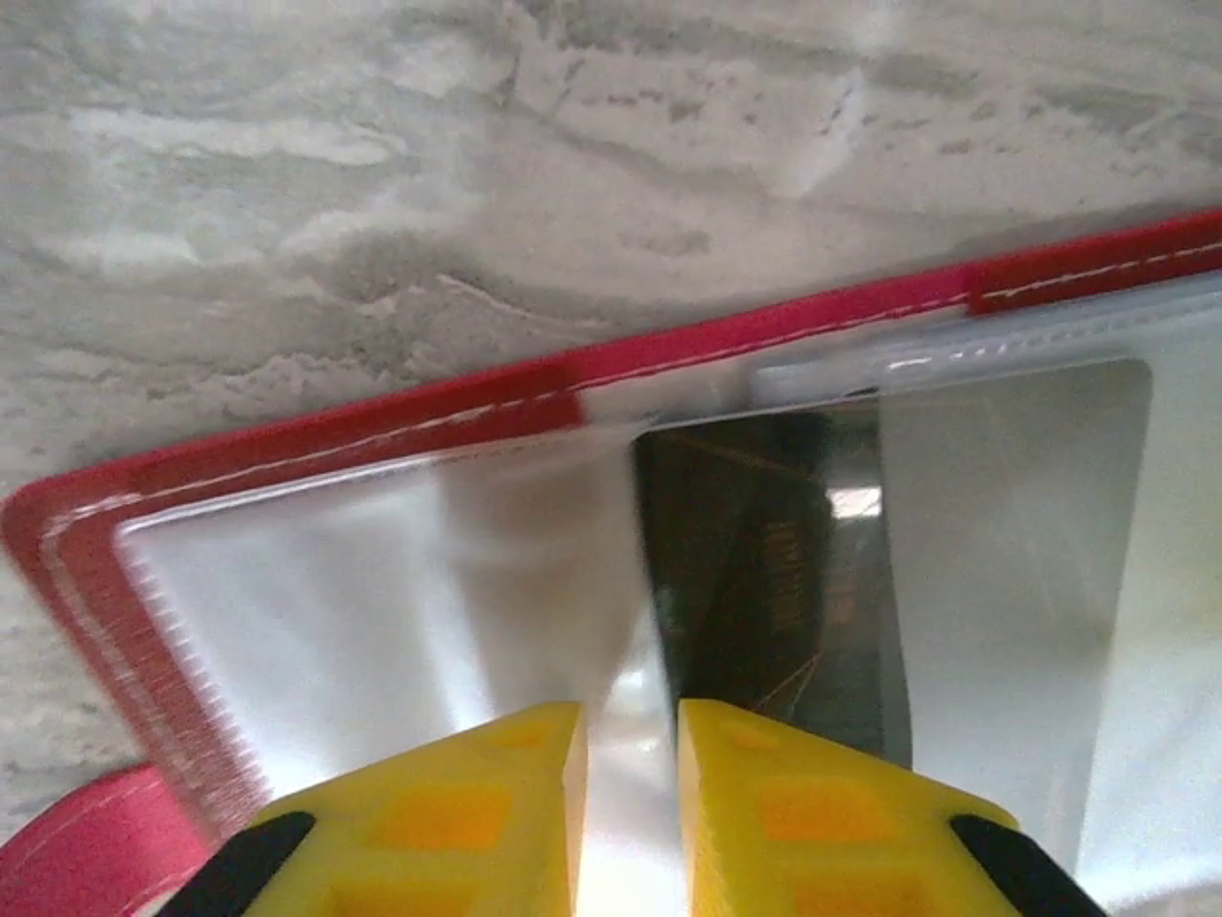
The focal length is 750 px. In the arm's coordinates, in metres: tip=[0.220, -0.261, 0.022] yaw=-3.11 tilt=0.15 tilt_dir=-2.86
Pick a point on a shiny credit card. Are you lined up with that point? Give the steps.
Shiny credit card: pixel (766, 574)
Spot straight below the gripper: (628, 732)
Offset right in the picture ≈ 0.017 m
Offset up in the picture ≈ 0.022 m
Picture right, in the arm's axes = (cos(yaw), sin(yaw)) = (cos(-3.11), sin(-3.11)) = (-1.000, -0.032)
Picture up, in the arm's axes = (-sin(yaw), cos(yaw)) = (0.032, -1.000)
Move = offset right * picture right + offset up * picture up = 0.017 * (-1.000, -0.032) + 0.022 * (0.032, -1.000) = (-0.016, -0.023) m
Target = tip + move = (0.220, -0.261) + (-0.016, -0.023) = (0.204, -0.284) m
Length of the move = sqrt((-0.016)^2 + (-0.023)^2) = 0.028 m
Lined up (within 0.02 m)? 0.028 >= 0.02, so no
